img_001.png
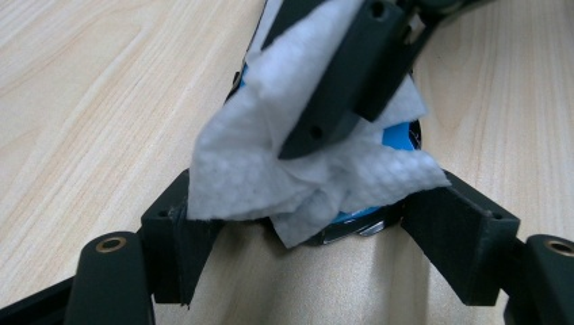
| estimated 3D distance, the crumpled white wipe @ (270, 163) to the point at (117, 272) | 37 mm |
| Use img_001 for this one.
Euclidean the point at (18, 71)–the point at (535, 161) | 236 mm |
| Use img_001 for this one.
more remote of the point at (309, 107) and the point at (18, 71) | the point at (18, 71) |
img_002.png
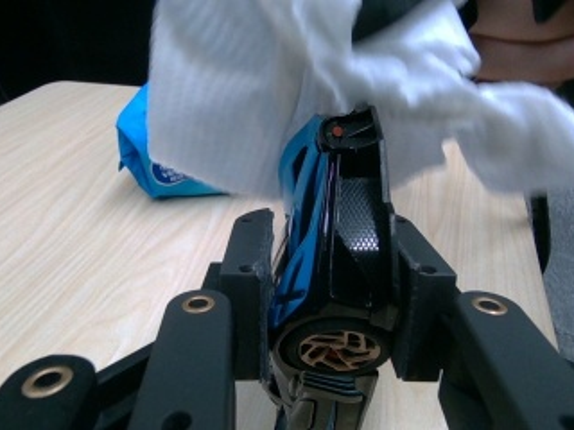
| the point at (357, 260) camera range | 78 mm |
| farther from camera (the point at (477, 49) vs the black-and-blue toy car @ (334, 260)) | the point at (477, 49) |
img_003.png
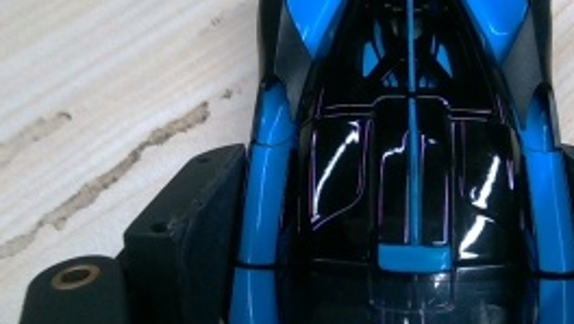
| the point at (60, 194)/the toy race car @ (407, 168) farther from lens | the point at (60, 194) |
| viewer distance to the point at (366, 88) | 86 mm |
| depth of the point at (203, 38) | 143 mm |
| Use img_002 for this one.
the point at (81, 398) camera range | 53 mm |
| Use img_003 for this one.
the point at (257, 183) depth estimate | 87 mm |
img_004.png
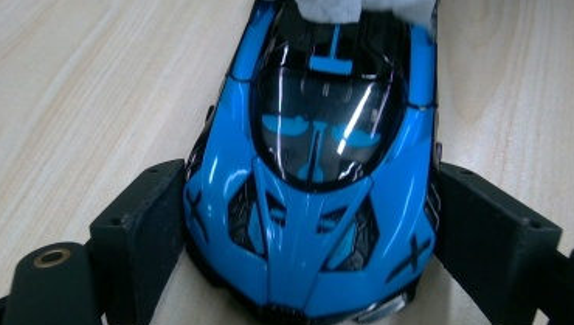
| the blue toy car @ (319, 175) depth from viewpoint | 77 mm |
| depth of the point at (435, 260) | 101 mm |
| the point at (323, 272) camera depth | 73 mm |
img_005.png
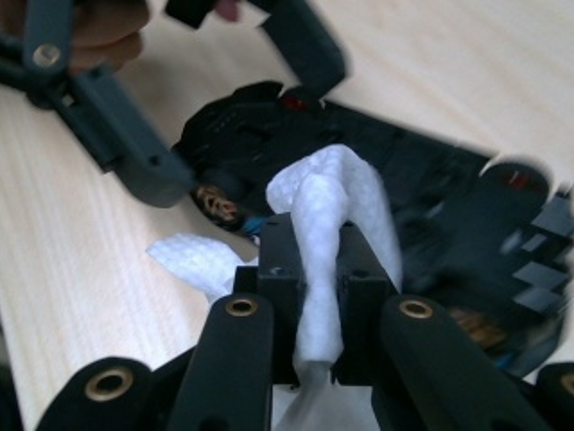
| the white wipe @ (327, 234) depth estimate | 84 mm |
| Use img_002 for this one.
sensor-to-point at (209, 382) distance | 51 mm |
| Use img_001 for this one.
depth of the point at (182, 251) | 64 mm |
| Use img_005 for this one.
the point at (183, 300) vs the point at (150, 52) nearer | the point at (183, 300) |
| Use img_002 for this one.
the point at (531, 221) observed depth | 284 mm |
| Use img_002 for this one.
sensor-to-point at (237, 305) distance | 74 mm |
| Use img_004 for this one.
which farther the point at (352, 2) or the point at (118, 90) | the point at (118, 90) |
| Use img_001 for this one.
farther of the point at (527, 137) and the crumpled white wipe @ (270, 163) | the point at (527, 137) |
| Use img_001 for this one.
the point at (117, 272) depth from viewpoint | 51 mm |
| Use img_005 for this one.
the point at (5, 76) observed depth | 112 mm |
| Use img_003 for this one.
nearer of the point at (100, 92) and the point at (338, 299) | the point at (338, 299) |
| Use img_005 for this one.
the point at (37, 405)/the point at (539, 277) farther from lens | the point at (37, 405) |
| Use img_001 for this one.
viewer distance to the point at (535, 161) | 117 mm |
